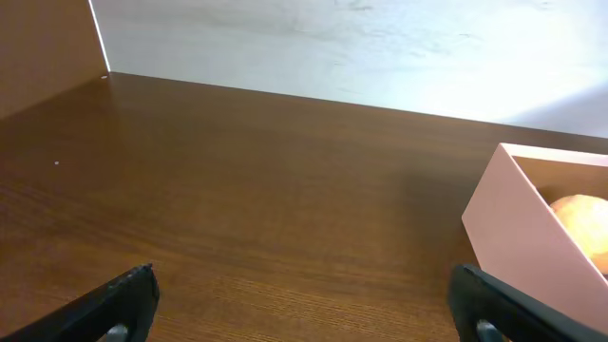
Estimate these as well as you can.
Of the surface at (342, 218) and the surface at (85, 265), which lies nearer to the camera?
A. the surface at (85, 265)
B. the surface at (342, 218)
A
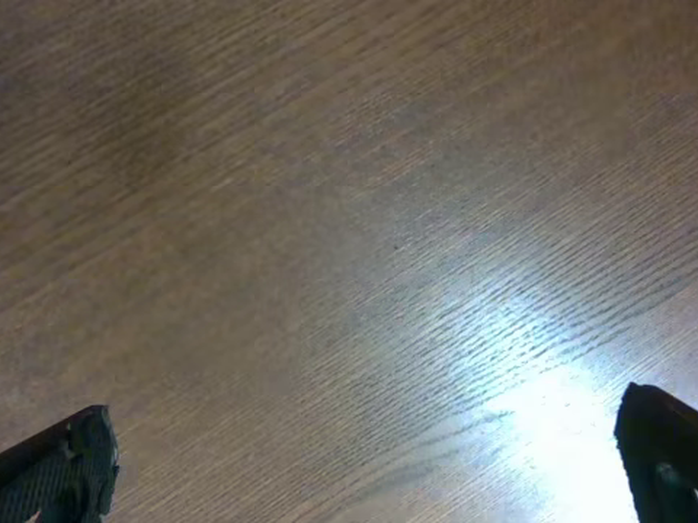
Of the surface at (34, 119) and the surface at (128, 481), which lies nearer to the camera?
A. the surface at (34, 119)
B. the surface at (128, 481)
A
